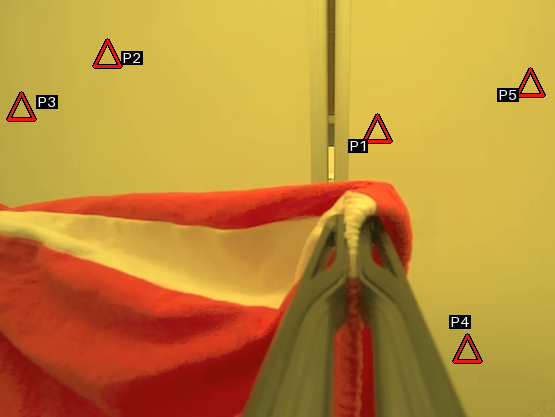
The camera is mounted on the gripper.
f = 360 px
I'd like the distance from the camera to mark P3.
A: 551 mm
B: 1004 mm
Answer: B: 1004 mm
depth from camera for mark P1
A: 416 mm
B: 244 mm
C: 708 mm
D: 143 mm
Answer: C: 708 mm
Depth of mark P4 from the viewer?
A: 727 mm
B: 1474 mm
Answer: A: 727 mm
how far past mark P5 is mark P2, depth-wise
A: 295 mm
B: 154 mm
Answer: A: 295 mm
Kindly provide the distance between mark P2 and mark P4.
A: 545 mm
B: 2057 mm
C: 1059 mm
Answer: C: 1059 mm
